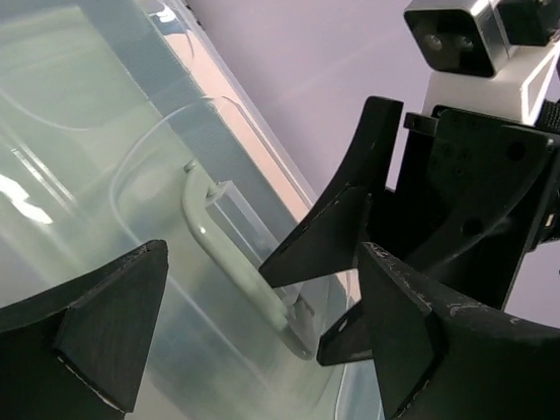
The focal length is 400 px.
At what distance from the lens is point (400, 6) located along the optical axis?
0.59m

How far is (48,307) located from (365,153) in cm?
17.1

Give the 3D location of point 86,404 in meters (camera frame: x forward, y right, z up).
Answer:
(0.089, -0.044, -0.044)

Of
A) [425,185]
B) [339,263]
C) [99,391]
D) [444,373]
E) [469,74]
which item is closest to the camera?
[444,373]

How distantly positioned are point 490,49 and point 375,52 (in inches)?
19.53

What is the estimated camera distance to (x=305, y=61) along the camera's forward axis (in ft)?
2.21

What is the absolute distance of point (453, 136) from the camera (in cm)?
19.0

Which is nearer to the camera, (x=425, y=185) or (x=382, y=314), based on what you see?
(x=382, y=314)

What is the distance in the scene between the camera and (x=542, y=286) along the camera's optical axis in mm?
709

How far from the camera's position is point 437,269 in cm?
16.2

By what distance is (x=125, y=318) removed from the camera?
11.0cm

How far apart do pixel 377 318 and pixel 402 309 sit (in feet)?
0.09

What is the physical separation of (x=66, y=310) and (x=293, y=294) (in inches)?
6.61

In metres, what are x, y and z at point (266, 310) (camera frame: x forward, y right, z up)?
(0.202, -0.007, -0.051)

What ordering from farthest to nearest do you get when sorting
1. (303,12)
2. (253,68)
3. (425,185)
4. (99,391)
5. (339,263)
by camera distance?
1. (253,68)
2. (303,12)
3. (339,263)
4. (425,185)
5. (99,391)

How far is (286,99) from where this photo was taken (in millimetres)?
717

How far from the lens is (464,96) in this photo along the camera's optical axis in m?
0.20

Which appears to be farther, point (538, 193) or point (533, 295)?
point (533, 295)

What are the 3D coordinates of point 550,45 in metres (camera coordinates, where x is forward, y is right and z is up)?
(0.173, 0.118, 0.072)

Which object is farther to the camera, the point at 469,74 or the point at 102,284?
the point at 469,74

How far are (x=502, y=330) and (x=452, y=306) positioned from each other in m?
0.02

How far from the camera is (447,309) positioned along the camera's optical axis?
3.26 inches

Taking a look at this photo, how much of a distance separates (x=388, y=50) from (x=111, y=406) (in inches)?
25.14
